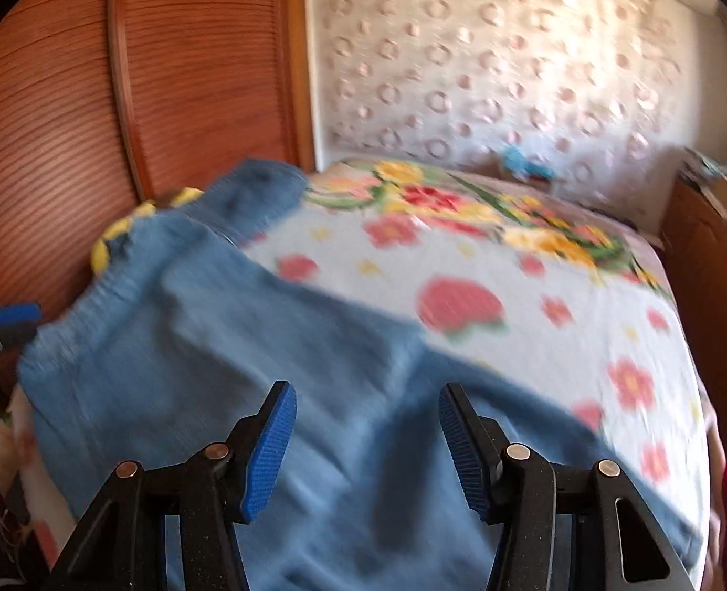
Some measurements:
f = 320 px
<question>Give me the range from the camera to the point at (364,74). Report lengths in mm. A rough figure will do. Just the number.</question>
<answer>1790</answer>
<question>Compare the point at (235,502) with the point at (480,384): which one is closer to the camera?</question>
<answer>point at (235,502)</answer>
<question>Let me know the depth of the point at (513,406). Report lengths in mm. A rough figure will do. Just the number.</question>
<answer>220</answer>
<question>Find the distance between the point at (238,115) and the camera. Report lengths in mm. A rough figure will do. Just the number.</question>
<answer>997</answer>
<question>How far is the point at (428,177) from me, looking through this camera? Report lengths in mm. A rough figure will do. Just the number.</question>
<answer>1379</answer>
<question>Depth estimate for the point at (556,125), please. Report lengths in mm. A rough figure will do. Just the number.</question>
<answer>1492</answer>
